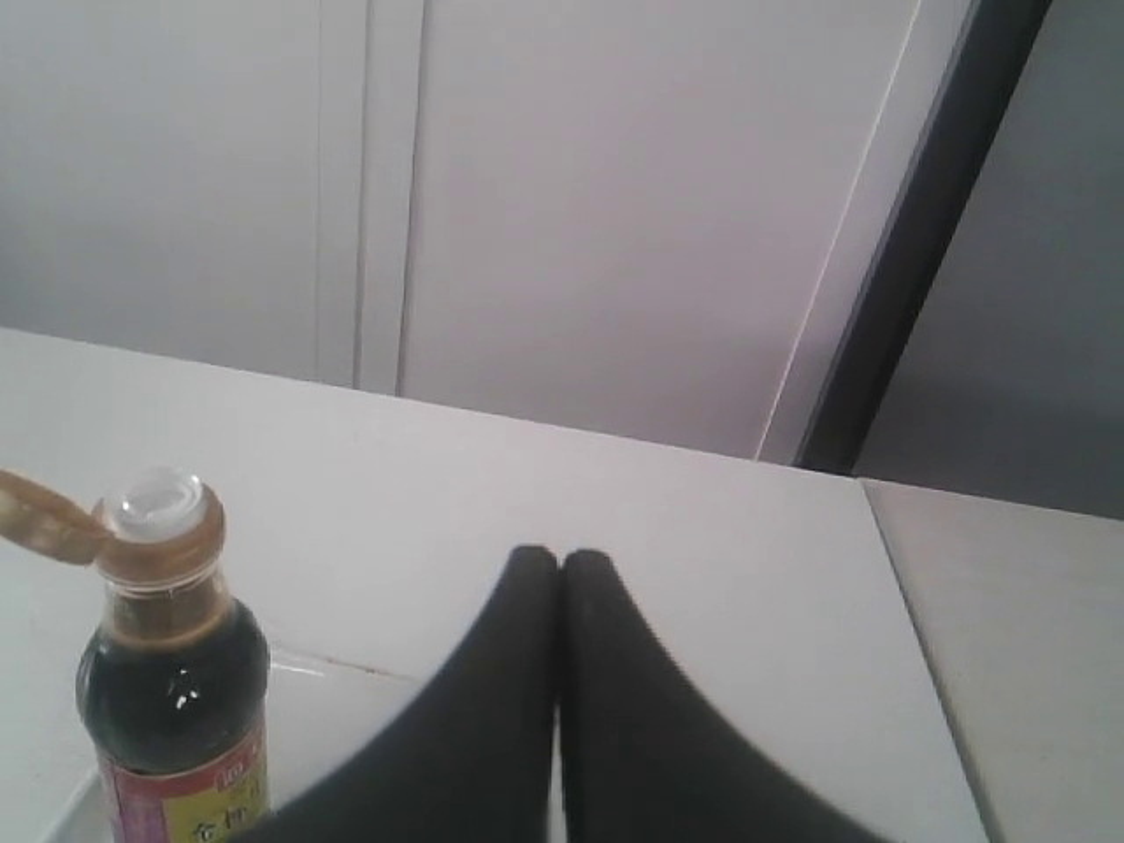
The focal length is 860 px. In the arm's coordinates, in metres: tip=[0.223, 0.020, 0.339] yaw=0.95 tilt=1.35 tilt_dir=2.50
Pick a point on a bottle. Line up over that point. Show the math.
Bottle: pixel (172, 668)
Where the gripper would land: below the image
Error right in the image ≈ -0.115 m
Error up in the image ≈ 0.116 m
Image right, in the arm's axes = (cos(yaw), sin(yaw)) = (cos(0.95), sin(0.95)) = (0.582, 0.813)
Image up, in the arm's axes = (-sin(yaw), cos(yaw)) = (-0.813, 0.582)
Move = error right · image right + error up · image up = -0.115 · (0.582, 0.813) + 0.116 · (-0.813, 0.582) = (-0.161, -0.026) m
New position = tip + move = (0.223, 0.020) + (-0.161, -0.026) = (0.062, -0.006) m
Distance to move = √((-0.161)² + (-0.026)²) = 0.163 m
Lined up before the move (within 0.02 m)? 0.163 ≥ 0.02, so no
